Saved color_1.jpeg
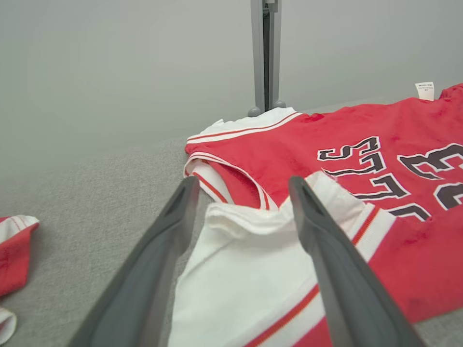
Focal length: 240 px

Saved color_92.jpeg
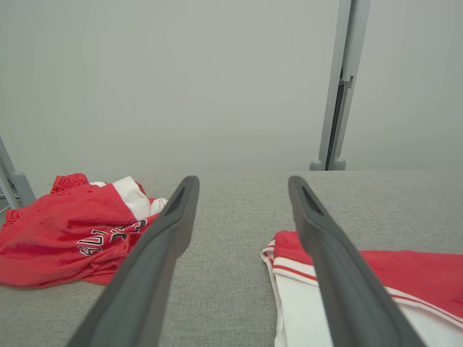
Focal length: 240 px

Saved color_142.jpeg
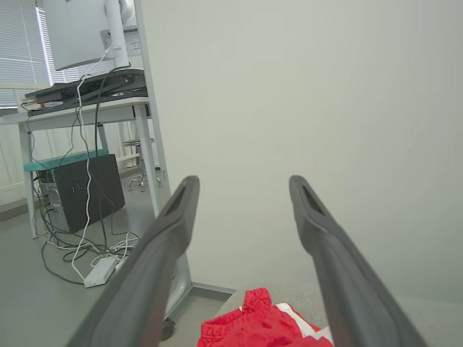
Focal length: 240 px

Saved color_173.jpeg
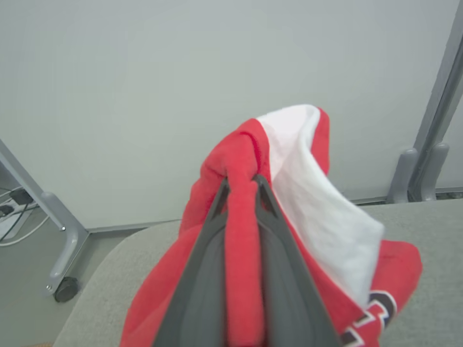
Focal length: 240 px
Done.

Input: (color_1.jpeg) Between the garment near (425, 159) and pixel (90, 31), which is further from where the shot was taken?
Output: pixel (90, 31)
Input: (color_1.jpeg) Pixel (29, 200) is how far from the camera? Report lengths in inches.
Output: 10
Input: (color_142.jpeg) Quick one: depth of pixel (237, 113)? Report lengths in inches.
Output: 29
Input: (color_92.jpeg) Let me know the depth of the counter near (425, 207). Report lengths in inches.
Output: 12
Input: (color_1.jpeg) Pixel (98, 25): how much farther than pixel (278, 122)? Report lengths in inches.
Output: 7
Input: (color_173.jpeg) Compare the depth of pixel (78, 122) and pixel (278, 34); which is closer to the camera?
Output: pixel (278, 34)
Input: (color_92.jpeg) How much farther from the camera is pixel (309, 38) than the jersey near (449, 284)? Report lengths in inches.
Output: 17
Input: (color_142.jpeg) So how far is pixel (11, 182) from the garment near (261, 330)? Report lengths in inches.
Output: 117
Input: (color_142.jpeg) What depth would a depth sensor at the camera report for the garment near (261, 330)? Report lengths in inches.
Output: 11
